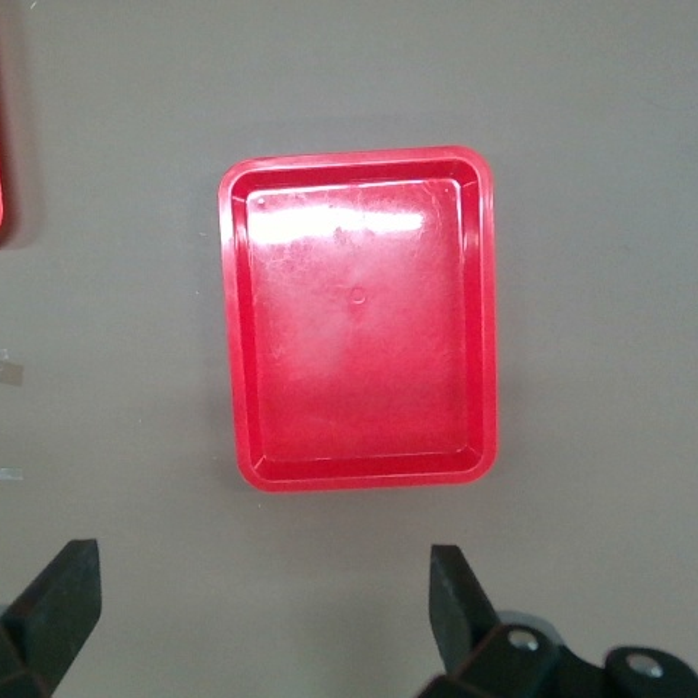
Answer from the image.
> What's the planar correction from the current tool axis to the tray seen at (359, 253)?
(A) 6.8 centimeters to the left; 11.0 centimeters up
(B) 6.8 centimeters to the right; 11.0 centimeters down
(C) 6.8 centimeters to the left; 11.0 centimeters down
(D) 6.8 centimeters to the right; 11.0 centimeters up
D
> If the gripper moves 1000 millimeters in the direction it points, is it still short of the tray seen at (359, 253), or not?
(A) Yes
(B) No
B
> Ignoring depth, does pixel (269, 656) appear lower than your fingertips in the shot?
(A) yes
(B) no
A
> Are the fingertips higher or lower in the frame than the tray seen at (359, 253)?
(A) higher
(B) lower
B
